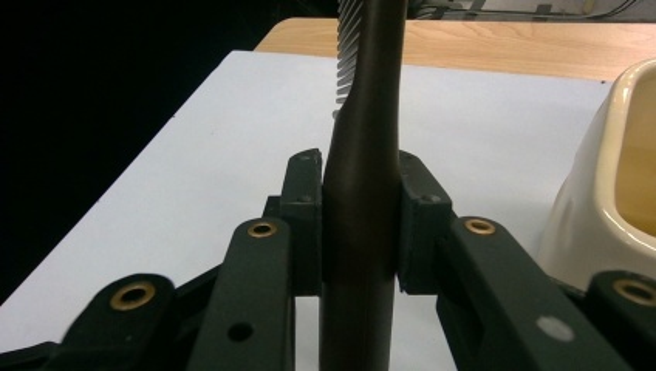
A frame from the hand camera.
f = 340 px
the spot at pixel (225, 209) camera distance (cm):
29
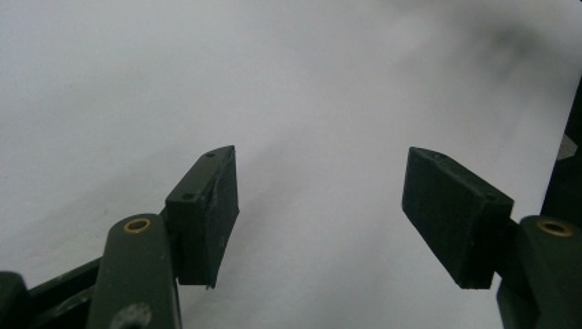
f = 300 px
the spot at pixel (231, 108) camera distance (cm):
17
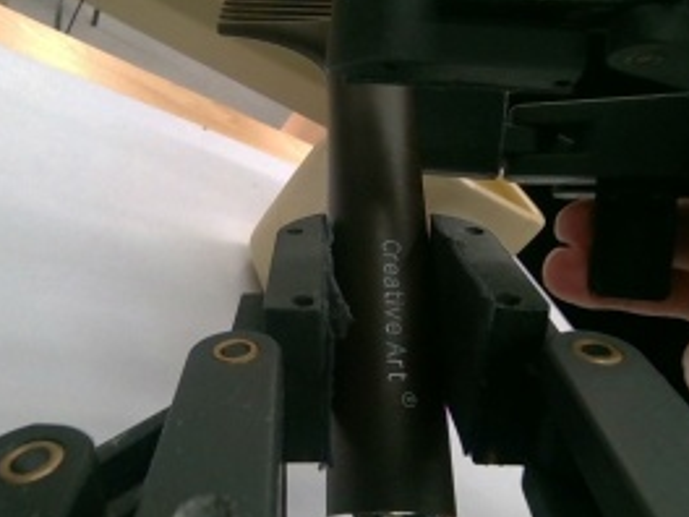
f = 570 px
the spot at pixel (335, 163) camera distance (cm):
10
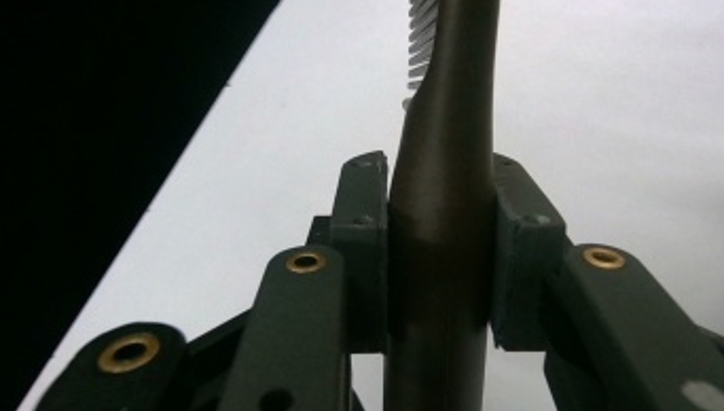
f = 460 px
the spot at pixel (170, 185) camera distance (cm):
38
